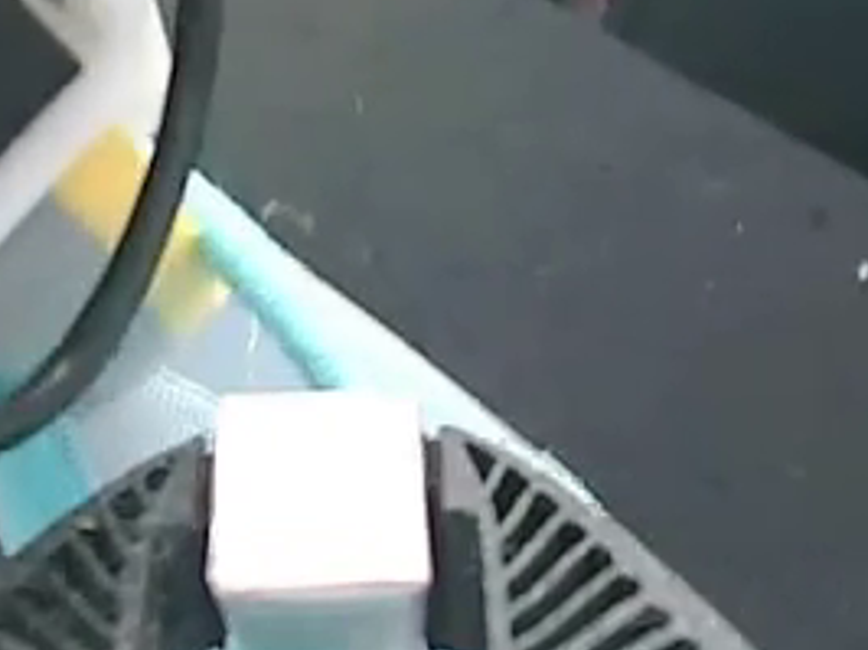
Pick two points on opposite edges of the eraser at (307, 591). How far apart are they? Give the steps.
Actual size ≈ 1.7 cm
Edge pixels: (210, 591), (429, 591)
Size in pixels = 429 − 210 = 219 px
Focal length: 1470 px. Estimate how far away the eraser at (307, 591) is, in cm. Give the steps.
Distance = focal length × actual size ÷ size in pixels = 1470 × 1.7 ÷ 219 = 11.4 cm
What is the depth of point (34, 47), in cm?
15.3
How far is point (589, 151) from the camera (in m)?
0.48
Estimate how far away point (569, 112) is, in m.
0.50
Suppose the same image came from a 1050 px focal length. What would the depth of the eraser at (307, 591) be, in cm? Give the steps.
Distance = focal length × actual size ÷ size in pixels = 1050 × 1.7 ÷ 219 = 8.2 cm
